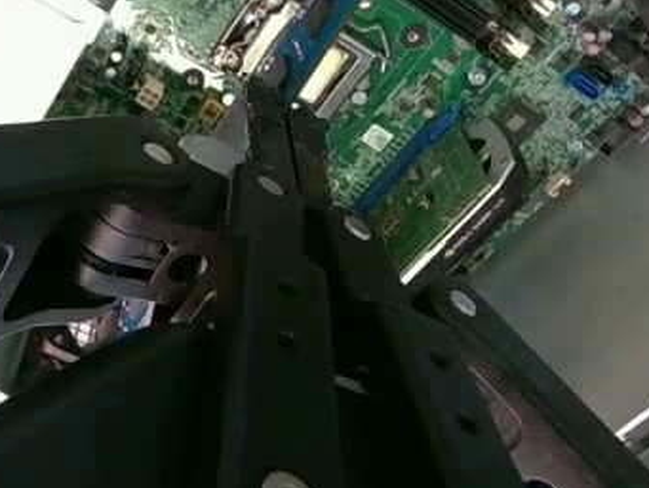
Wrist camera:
* **depth diff pixel (269, 172) - pixel (406, 359):** 3.7 centimeters.
* **camera proximity pixel (233, 264) vs pixel (366, 197):** Pixel (233, 264).
* **pixel (594, 473) camera distance:** 10.3 centimeters.
* **pixel (550, 162) depth value:** 40.4 centimeters.
* **measured distance pixel (550, 162) to pixel (210, 363):** 34.8 centimeters.
* **pixel (210, 363) camera range:** 8.5 centimeters.
